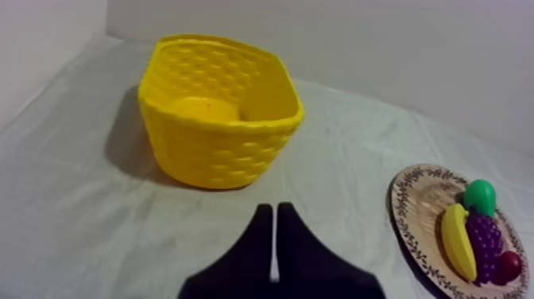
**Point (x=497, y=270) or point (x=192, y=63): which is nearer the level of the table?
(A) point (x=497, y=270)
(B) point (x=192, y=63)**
(A) point (x=497, y=270)

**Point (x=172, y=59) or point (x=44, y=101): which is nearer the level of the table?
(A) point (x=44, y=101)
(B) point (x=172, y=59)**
(A) point (x=44, y=101)

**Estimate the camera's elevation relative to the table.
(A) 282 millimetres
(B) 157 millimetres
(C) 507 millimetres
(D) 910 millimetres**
(A) 282 millimetres

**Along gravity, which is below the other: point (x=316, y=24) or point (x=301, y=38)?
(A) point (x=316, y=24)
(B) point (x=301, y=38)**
(B) point (x=301, y=38)

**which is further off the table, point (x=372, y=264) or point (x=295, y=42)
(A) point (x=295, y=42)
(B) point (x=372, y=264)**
(A) point (x=295, y=42)

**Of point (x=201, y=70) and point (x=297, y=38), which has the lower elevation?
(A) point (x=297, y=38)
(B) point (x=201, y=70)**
(B) point (x=201, y=70)

